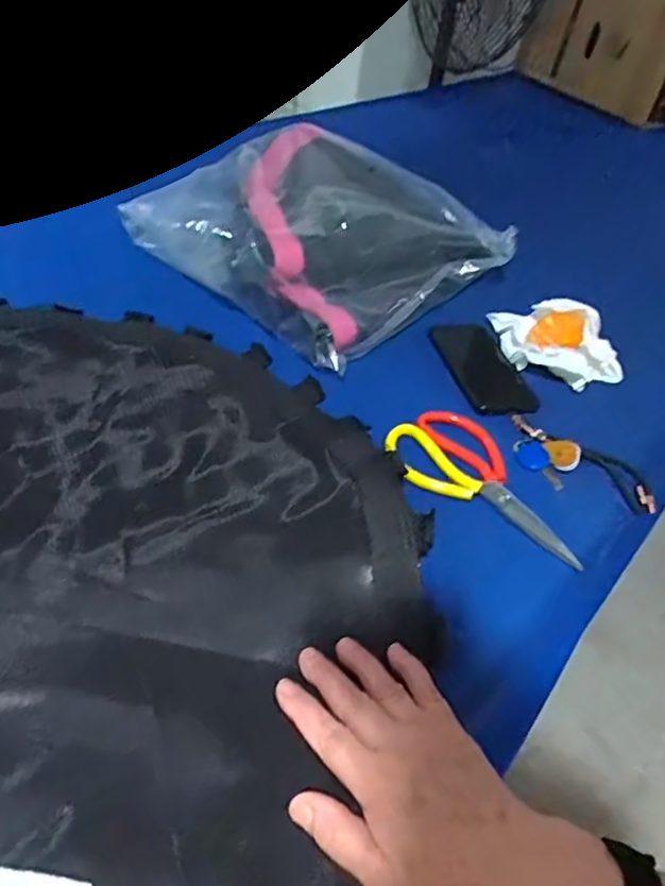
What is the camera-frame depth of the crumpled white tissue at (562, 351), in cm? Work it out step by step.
Opposite edges: (486, 317), (623, 379)
Physical span across the line of sight ≈ 18.0 cm
Span in the image = √((623 − 486)² + (379 − 317)²) = 150 px
Focal length ≈ 630 px
Distance from the camera = focal length × physical span ÷ span in the image = 630 × 18.0 ÷ 150 = 75.6 cm
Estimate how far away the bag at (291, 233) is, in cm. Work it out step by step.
Opposite edges: (118, 208), (515, 251)
Physical span across the line of sight ≈ 53.5 cm
Span in the image = √((515 − 118)² + (251 − 208)²) = 399 px
Distance from the camera = focal length × physical span ÷ span in the image = 630 × 53.5 ÷ 399 = 84.5 cm
